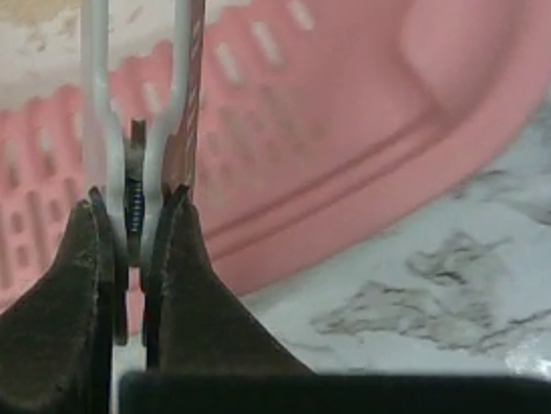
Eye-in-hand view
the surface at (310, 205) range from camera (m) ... 0.210
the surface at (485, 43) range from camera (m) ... 0.194
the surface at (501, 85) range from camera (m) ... 0.206
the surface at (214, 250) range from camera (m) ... 0.215
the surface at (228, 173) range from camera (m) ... 0.209
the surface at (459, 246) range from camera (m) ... 0.295
